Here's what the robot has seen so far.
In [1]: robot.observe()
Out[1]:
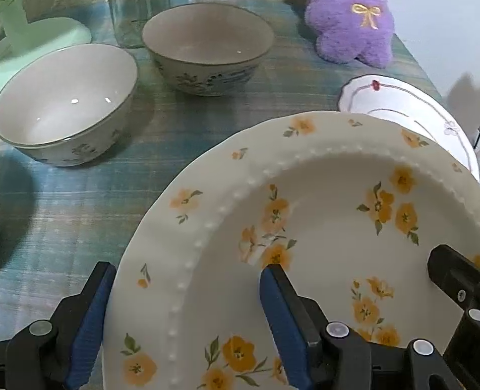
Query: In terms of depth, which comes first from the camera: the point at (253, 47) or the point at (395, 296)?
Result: point at (395, 296)
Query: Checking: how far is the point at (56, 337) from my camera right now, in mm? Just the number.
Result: 65
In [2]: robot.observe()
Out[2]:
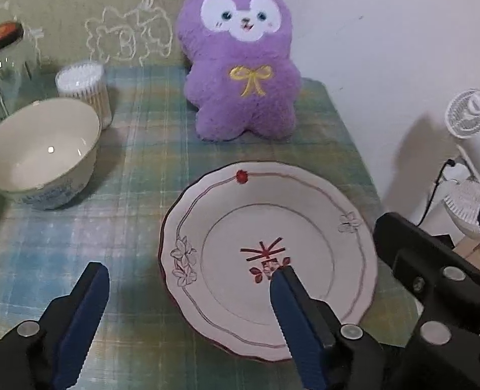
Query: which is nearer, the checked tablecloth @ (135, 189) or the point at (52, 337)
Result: point at (52, 337)
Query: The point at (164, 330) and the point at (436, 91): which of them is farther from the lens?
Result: point at (436, 91)
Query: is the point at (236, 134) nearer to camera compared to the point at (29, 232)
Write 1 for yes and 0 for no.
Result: 0
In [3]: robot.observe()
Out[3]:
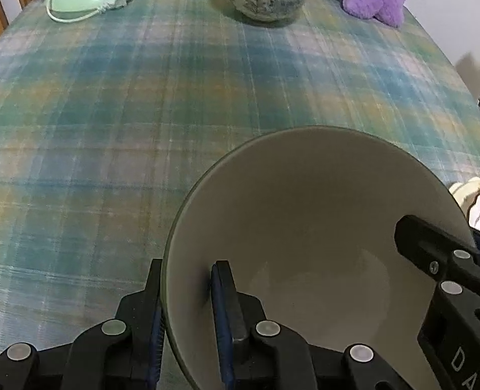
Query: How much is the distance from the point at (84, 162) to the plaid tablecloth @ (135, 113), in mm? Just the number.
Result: 62
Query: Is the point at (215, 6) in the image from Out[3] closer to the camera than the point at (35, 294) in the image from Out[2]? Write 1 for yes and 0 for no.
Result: 0
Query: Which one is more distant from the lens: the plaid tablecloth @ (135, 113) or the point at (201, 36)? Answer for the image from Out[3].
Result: point at (201, 36)
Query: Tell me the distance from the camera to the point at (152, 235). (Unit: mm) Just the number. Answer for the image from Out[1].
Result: 108
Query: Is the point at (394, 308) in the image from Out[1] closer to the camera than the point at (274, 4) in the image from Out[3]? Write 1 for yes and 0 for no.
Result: 1
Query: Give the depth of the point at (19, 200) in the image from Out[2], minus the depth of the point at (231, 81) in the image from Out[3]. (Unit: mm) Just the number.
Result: -74
